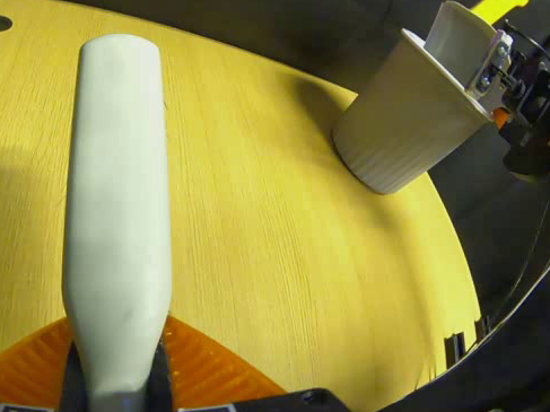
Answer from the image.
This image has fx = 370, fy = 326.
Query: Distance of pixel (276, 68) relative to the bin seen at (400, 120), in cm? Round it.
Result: 32 cm
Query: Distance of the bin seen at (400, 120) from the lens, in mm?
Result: 555 mm
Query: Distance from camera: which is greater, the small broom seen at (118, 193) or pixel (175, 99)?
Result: pixel (175, 99)
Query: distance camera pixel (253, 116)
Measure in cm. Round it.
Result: 57 cm
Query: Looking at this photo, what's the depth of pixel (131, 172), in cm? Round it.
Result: 11 cm
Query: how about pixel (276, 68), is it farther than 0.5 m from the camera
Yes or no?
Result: yes
